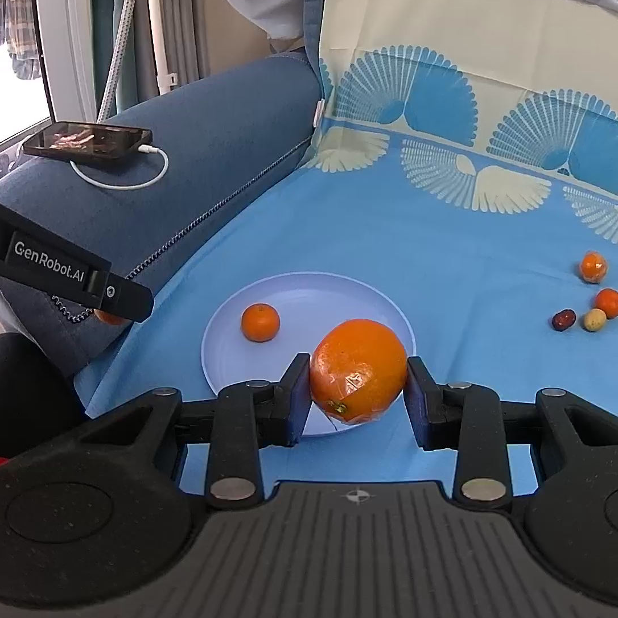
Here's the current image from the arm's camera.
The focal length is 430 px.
If a robot cleared objects in order of distance from the camera, nearest first, would the orange fruit at (358, 368) be cleared before the dark wrinkled fruit at (563, 320)?
Answer: Yes
If the dark wrinkled fruit at (563, 320) and the orange fruit at (358, 368) swapped places, would the dark wrinkled fruit at (563, 320) look bigger to the camera afterward?
Answer: Yes
